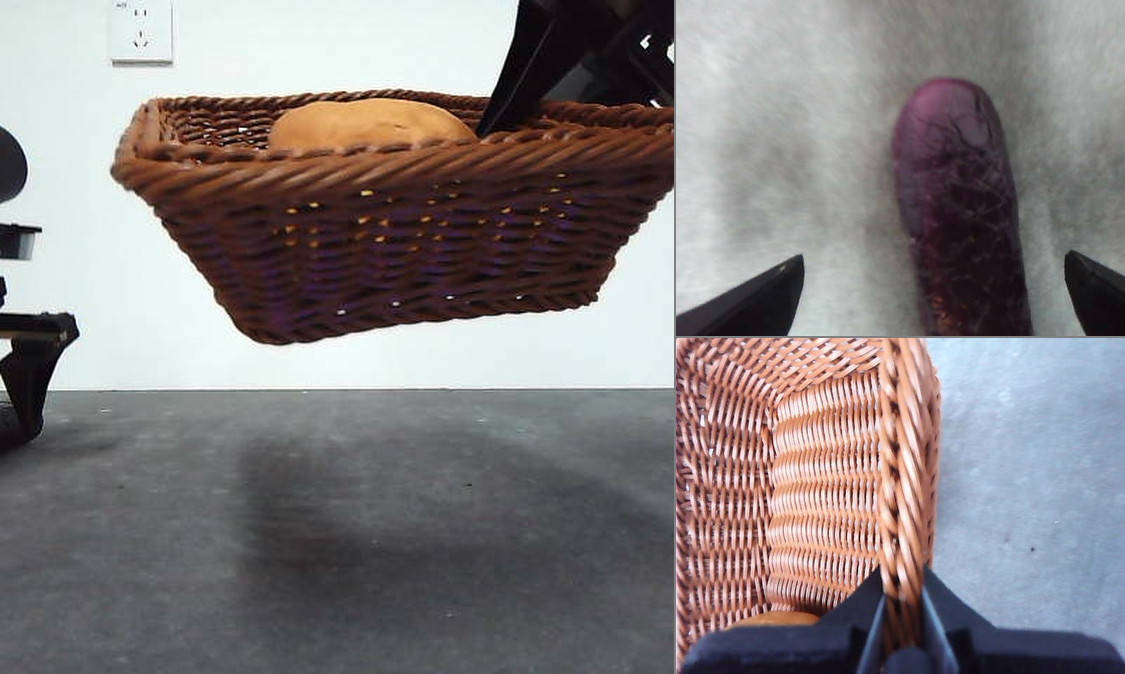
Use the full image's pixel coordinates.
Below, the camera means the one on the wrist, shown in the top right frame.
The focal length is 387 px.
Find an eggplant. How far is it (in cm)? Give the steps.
Position in the image: (964, 239)
Endpoints: (910, 248), (1017, 228)
Size in pixels = √((1017 - 910)² + (248 - 228)²) = 109 px
True size ≈ 3.8 cm
Distance = focal length · true size / size in pixels = 387 · 3.8 / 109 = 13.5 cm
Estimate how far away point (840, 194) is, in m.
0.166
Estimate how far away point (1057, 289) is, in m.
0.159
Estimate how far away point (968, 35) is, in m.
0.167
